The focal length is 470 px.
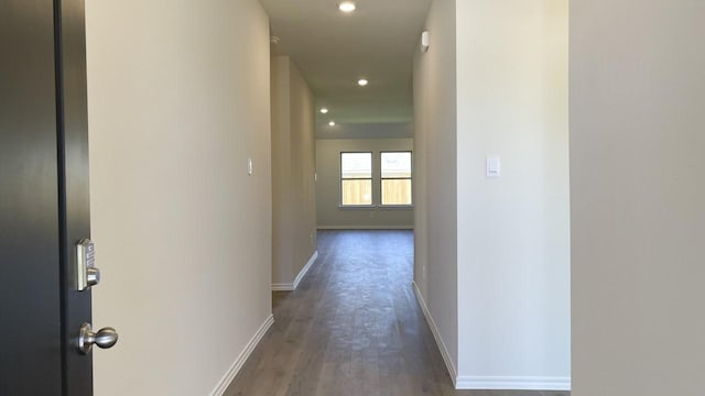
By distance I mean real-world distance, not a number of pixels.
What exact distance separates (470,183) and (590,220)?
1355 millimetres

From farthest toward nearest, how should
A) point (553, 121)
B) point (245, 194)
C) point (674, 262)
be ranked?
point (245, 194)
point (553, 121)
point (674, 262)

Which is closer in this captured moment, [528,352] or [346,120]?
[528,352]

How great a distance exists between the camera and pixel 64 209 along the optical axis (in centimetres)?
89

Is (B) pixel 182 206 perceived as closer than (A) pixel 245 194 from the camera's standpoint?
Yes

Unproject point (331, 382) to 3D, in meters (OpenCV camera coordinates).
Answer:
(-0.13, 1.12, 2.84)

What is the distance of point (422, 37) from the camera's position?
13.3 feet

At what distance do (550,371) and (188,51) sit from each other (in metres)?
2.57

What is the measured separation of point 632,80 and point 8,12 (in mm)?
1249

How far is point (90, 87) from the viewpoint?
1.35m

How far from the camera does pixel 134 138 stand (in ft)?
5.33

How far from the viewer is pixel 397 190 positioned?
12250 millimetres

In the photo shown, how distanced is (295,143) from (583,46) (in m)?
4.57

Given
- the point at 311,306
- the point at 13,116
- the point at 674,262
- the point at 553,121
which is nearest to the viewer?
the point at 13,116

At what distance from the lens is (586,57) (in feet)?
4.38

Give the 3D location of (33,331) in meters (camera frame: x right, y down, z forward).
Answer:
(-0.53, 0.22, 0.78)

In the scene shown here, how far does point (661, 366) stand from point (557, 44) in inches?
81.9

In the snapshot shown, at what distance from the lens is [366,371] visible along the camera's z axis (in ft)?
9.86

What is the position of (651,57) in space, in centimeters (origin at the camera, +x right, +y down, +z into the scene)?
(66, -31, 103)

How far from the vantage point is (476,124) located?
2658 millimetres

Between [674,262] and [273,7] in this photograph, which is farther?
[273,7]

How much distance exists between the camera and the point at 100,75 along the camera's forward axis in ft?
4.59

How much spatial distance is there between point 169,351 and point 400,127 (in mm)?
10334
